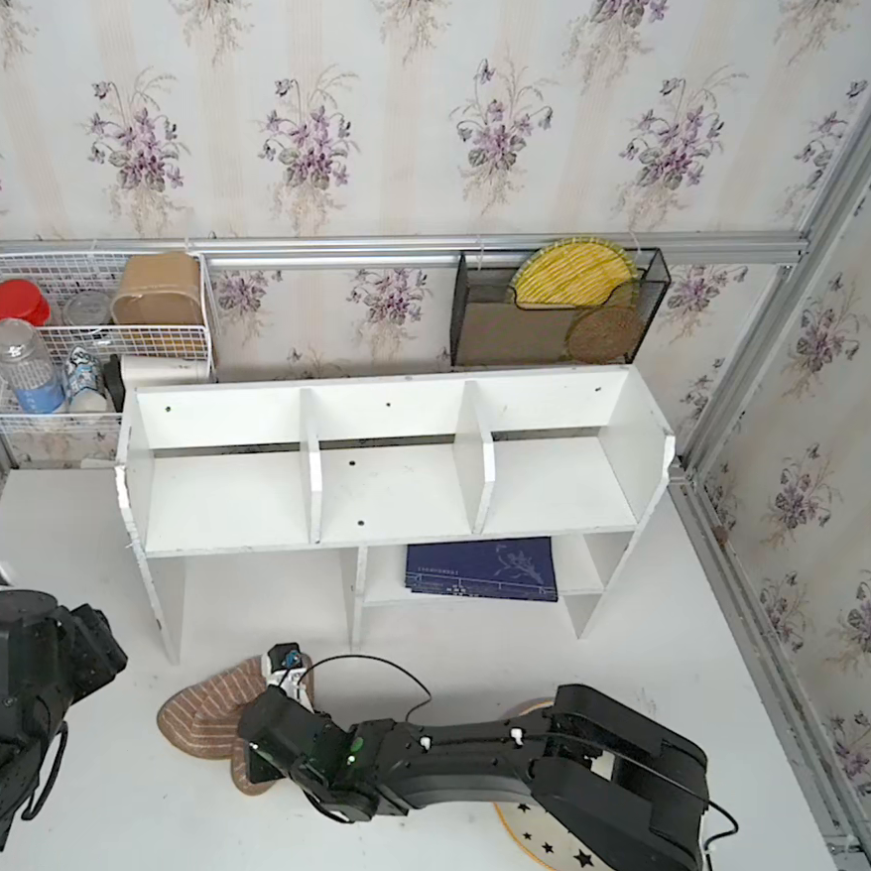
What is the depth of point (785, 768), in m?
0.905
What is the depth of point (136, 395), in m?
0.796
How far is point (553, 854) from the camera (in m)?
0.816
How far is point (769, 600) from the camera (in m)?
1.103
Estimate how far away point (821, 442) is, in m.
1.008
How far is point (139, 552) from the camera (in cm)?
79.0
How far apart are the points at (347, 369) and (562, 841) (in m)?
0.724
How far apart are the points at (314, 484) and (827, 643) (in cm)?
76.7
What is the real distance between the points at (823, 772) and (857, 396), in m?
0.483
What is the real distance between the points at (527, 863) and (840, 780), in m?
0.462
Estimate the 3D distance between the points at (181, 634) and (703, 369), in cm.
90.9
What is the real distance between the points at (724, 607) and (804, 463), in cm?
23.3
